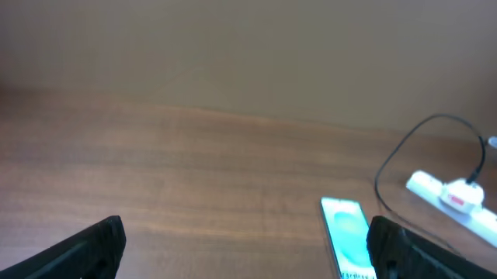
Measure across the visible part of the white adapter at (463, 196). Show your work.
Physical size ≈ 6.7 cm
Opposite edges: (450, 216), (472, 184)
Size in pixels = √((472 - 450)² + (216 - 184)²) = 39 px
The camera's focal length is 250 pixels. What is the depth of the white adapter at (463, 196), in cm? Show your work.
Depth = focal length · physical size / size in pixels = 250 · 6.7 / 39 = 42.9 cm
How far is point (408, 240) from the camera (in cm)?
7.3
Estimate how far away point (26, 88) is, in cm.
60.2
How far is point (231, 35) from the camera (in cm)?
56.5
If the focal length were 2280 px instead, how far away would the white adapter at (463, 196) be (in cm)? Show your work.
Depth = focal length · physical size / size in pixels = 2280 · 6.7 / 39 = 391.7 cm
